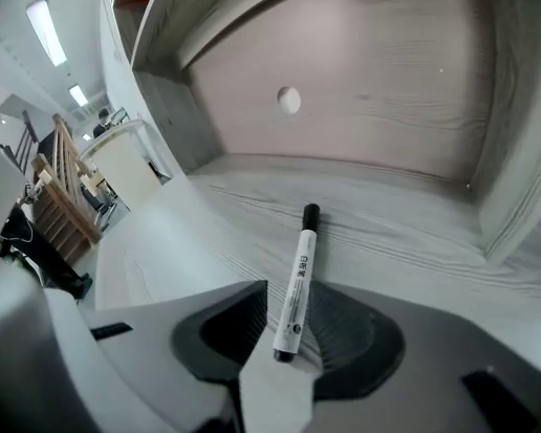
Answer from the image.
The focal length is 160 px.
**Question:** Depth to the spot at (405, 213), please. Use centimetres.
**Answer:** Somewhere near 14.2 centimetres.

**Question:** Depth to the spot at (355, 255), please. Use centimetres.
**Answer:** Somewhere near 14.1 centimetres.

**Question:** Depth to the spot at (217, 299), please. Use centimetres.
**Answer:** Somewhere near 7.9 centimetres.

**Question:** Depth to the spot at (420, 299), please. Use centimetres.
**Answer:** Somewhere near 9.0 centimetres.

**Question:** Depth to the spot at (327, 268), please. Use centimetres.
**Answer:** Somewhere near 14.3 centimetres.

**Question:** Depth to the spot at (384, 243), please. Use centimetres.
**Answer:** Somewhere near 13.5 centimetres.

